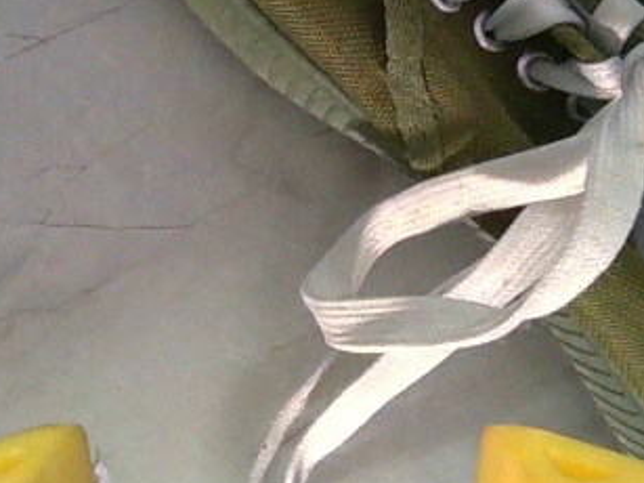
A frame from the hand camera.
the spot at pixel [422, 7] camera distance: 14 cm.
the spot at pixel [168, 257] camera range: 17 cm.
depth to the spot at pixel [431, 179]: 15 cm.
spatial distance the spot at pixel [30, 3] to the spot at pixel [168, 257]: 6 cm.
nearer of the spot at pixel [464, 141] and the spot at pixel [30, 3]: The spot at pixel [464, 141].
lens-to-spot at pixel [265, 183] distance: 18 cm.
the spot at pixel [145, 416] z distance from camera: 17 cm.
